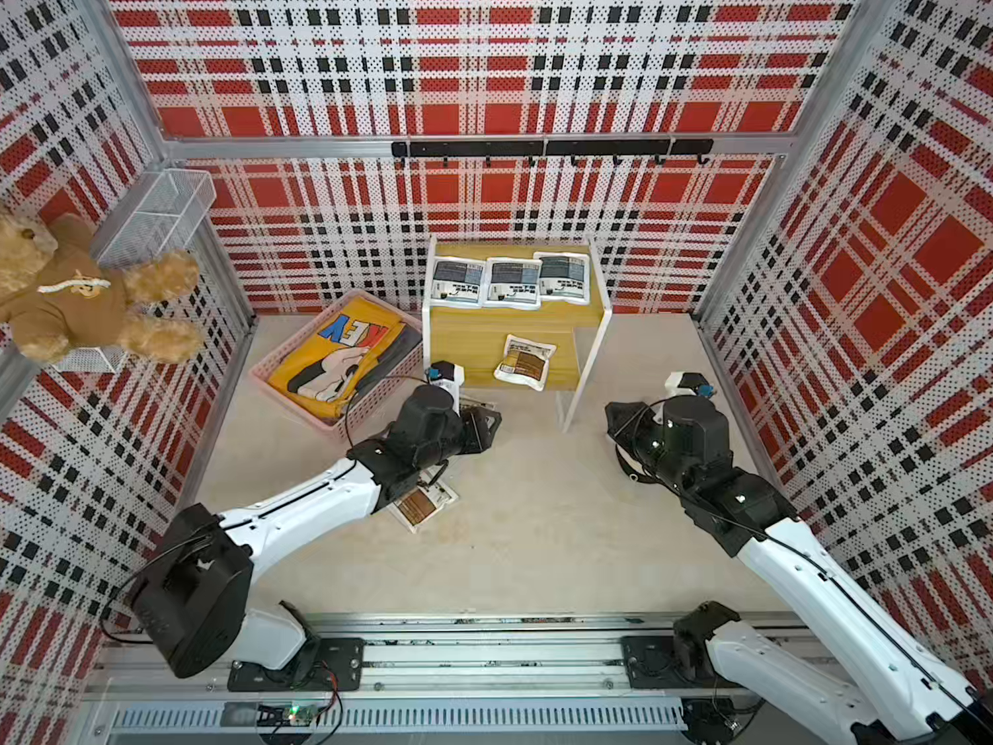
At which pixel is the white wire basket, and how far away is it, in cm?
(167, 208), 90.0 cm
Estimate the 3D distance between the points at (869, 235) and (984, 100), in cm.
21.2
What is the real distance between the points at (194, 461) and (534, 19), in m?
1.055
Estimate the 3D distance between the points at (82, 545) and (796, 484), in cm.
125.8
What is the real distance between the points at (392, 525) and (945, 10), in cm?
113.4
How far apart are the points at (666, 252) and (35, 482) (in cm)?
124.5
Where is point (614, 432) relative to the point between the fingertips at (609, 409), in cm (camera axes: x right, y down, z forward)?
-2.9, 2.1, -11.0
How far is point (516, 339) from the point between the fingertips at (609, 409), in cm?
26.0
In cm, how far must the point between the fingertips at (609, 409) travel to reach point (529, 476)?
26.7
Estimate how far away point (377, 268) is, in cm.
119.3
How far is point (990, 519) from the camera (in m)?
0.612
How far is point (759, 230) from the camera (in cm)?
104.0
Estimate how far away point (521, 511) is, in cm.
91.6
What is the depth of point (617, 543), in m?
0.877
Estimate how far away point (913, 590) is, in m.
0.714
